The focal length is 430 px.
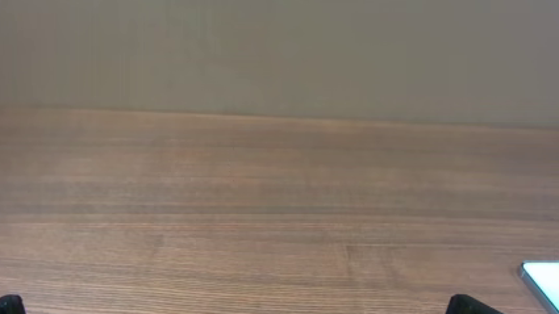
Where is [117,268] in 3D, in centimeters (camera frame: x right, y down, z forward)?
(-13.2, 9.1, 33.4)

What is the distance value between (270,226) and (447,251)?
0.522 feet

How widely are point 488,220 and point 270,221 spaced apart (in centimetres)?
21.7

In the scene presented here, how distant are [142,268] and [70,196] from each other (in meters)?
0.139

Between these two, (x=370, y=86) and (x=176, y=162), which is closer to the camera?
(x=176, y=162)

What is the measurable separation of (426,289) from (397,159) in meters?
0.220

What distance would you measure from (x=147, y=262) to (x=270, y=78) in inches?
13.46

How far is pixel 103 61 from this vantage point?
58.1 cm

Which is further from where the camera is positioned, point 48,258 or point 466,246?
point 466,246

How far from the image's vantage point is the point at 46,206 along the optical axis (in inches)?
15.65

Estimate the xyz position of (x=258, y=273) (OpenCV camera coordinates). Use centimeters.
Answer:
(-1.8, 9.5, 34.5)

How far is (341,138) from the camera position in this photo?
0.581 meters

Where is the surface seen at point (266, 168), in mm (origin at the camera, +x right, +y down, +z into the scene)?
(-16, 14, 495)

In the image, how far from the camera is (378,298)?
0.333m

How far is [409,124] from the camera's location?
2.104 ft

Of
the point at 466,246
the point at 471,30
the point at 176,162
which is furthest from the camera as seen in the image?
the point at 471,30

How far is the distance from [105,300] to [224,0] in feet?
1.316

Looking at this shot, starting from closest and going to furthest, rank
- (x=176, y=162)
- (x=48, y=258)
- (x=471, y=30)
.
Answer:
(x=48, y=258) → (x=176, y=162) → (x=471, y=30)

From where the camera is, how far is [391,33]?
0.587 meters

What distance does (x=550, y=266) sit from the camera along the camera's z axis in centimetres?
37.1

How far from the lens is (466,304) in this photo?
0.091m

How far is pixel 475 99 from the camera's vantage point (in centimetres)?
64.0

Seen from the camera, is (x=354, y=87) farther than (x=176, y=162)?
Yes
